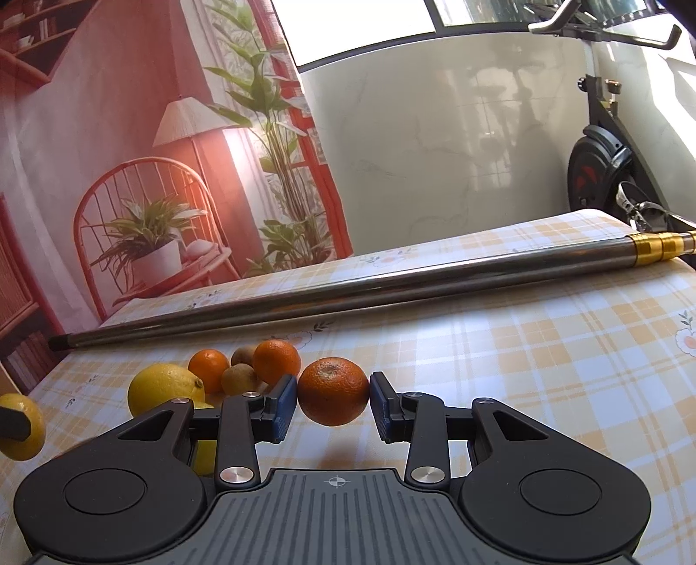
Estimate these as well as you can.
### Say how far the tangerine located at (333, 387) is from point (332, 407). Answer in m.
Taking depth into account, the tangerine located at (333, 387) and point (332, 407) are 0.01 m apart.

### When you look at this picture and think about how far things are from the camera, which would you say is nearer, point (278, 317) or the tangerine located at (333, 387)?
Looking at point (278, 317) and the tangerine located at (333, 387), what sits nearer the lens is the tangerine located at (333, 387).

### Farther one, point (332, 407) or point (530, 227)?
Measured from the camera, the farther of point (332, 407) and point (530, 227) is point (530, 227).

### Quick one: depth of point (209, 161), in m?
In camera coordinates, point (209, 161) has a depth of 0.82 m.

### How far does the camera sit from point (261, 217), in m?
The depth of point (261, 217) is 0.98 m.

